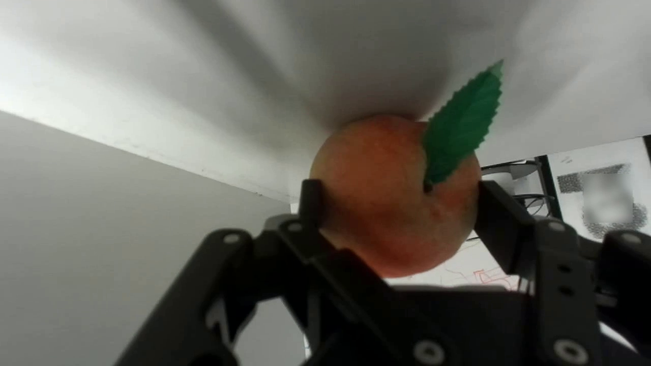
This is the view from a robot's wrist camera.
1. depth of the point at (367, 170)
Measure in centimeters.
14.0cm
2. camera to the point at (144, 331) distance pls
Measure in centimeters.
7.8cm
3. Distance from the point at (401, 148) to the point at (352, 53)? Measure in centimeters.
4.1cm
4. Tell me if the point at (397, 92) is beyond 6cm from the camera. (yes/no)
yes
